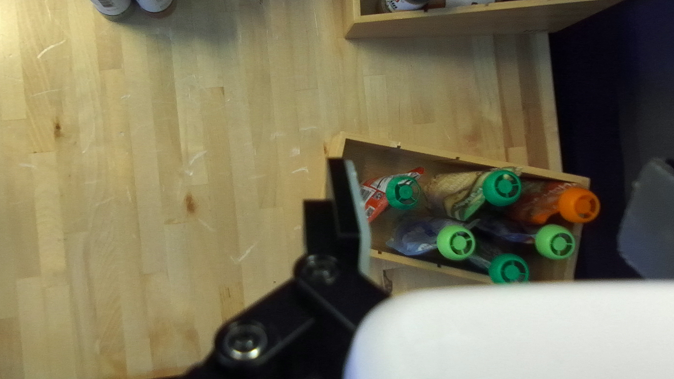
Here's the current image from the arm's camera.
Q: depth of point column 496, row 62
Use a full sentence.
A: Relative to the camera, point column 496, row 62 sits at a depth of 640 mm.
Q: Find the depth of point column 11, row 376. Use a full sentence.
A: Point column 11, row 376 is at a depth of 547 mm.
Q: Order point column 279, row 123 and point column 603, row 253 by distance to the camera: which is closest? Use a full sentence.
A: Comparing how far point column 279, row 123 and point column 603, row 253 are from the camera, the nearer is point column 279, row 123.
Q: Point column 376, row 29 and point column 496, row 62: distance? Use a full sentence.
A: The distance from point column 376, row 29 to point column 496, row 62 is 167 mm.
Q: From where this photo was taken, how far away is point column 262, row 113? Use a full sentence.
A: The estimated depth of point column 262, row 113 from the camera is 590 mm.
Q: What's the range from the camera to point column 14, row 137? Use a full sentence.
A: In camera coordinates, point column 14, row 137 has a depth of 540 mm.
